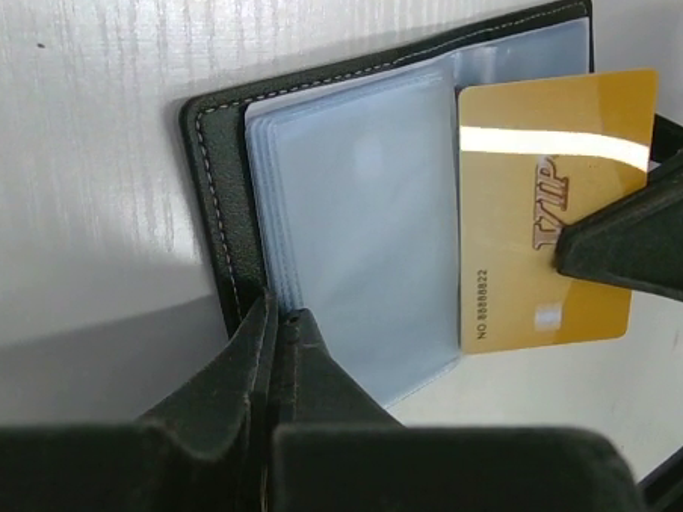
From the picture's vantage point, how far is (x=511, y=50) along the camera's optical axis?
0.177 m

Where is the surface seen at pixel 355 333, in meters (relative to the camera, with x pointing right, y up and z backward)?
(0.004, -0.021, -0.163)

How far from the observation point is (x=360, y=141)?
0.148m

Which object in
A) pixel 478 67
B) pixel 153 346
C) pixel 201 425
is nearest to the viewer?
pixel 201 425

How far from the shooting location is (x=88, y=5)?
111 millimetres

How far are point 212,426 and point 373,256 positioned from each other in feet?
0.303

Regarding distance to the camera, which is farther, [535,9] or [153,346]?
[535,9]

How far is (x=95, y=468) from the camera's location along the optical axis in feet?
0.102

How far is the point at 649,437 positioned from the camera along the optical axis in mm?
341

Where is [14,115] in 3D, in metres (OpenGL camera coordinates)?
(-0.062, 0.026, -0.107)

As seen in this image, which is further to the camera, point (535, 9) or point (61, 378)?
point (535, 9)

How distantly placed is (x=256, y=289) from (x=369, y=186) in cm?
3.9

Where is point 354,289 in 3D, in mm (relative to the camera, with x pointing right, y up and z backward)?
(3, -9, -158)

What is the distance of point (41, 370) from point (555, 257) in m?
0.143

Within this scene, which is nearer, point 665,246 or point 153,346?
point 153,346

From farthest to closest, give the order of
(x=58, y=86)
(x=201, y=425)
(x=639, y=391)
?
1. (x=639, y=391)
2. (x=58, y=86)
3. (x=201, y=425)

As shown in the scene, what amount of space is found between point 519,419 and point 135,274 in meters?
0.178

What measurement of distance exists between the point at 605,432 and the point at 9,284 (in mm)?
286

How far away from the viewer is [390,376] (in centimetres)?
17.5

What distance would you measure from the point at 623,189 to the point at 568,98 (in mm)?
33

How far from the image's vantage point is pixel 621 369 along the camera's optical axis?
29.7 centimetres

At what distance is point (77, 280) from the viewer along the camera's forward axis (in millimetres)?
122

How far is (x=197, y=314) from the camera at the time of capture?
141mm
